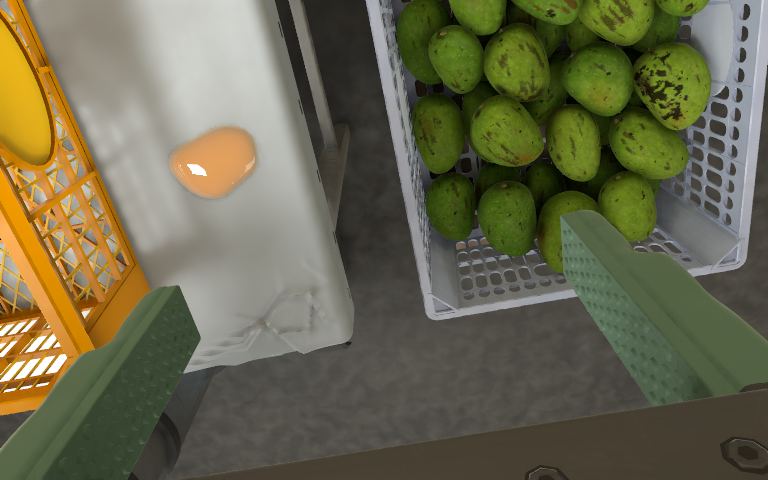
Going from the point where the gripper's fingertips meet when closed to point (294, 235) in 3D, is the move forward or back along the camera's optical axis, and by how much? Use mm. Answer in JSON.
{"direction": "forward", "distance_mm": 290}

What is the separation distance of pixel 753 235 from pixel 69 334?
57.00 inches

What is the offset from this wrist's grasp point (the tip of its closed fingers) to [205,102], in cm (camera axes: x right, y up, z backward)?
(-13.3, 11.7, -24.3)

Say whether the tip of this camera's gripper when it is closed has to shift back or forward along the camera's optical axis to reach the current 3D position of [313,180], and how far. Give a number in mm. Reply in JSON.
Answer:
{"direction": "forward", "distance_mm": 284}

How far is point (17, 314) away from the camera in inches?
18.37

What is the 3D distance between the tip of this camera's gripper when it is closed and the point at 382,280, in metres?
1.157

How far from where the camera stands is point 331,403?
146.9cm

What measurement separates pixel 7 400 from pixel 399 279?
0.994m

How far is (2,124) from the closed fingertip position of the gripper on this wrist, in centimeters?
30.1

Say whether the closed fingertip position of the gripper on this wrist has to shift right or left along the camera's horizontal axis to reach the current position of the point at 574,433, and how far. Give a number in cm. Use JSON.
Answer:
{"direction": "right", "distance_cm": 2.6}

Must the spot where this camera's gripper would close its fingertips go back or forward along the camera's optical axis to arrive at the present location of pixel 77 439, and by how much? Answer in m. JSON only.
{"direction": "back", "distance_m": 0.052}

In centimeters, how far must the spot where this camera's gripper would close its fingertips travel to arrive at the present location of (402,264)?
113.7

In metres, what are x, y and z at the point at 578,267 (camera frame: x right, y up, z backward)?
(0.051, -0.007, -0.135)

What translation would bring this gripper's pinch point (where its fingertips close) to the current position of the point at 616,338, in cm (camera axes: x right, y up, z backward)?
(5.6, -1.1, 3.6)

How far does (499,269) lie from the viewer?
2.030 ft

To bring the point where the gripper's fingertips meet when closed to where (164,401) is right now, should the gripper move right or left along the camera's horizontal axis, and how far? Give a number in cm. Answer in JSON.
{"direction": "left", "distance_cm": 5.3}

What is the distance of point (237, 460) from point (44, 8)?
1.464m

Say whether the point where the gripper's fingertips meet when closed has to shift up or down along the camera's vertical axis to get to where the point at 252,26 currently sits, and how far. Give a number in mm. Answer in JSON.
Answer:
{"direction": "up", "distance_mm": 166}

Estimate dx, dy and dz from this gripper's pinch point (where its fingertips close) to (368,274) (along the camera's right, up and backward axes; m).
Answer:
(-0.035, -0.075, -1.146)

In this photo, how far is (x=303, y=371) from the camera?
142.1 cm
